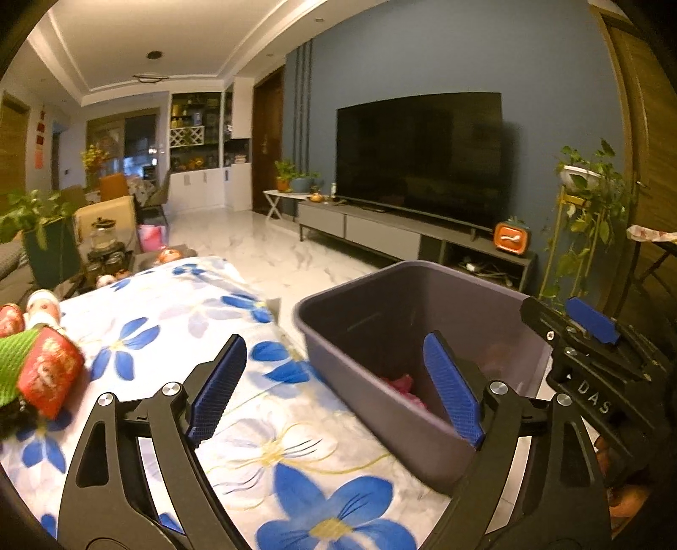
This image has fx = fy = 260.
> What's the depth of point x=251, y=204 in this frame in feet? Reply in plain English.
The camera is separated from point x=251, y=204 by 14.2 feet.
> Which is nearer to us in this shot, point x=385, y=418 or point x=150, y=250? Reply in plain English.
In the comparison between point x=385, y=418 and point x=150, y=250, the closer to the camera is point x=385, y=418.
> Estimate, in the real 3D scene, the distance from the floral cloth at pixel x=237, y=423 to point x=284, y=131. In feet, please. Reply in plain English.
The distance separating the floral cloth at pixel x=237, y=423 and point x=284, y=131 is roughly 11.7 feet.
